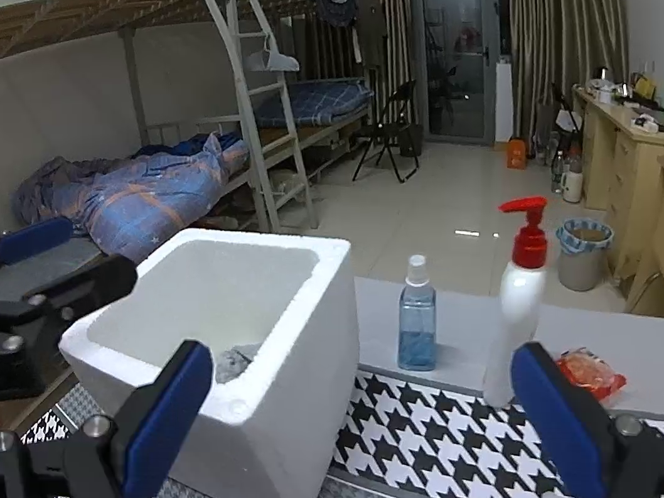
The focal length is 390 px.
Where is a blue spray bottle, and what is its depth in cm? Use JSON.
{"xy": [417, 318], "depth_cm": 35.4}
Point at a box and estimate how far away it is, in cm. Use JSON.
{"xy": [298, 375], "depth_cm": 21.1}
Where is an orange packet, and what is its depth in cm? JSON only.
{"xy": [590, 372], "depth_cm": 31.4}
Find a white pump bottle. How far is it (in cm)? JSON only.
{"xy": [518, 312], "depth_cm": 27.2}
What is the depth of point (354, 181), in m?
3.04
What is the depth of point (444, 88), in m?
3.64
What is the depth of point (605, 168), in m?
2.08
